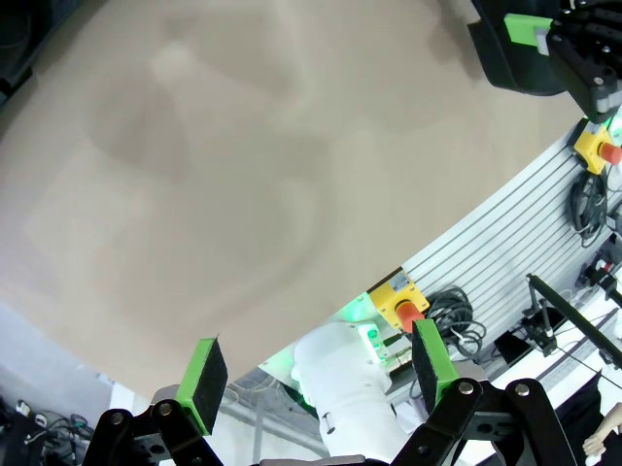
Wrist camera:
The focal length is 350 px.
Is the spot at pixel (268, 336) located more distant from the camera compared to the spot at pixel (121, 413)? Return JSON.
=> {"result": true}
How far back from the lens is the spot at pixel (359, 332), in centimeters? Roughly is fine. Return JSON.
=> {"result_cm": 59}
farther from camera: the spot at pixel (559, 32) or the spot at pixel (184, 243)? Return JSON.
=> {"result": "spot at pixel (184, 243)"}
Tell me how far into the scene the spot at pixel (557, 191) sits, measured from the camera. Use centimeters. Roughly is fine. Return JSON.
=> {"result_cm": 59}
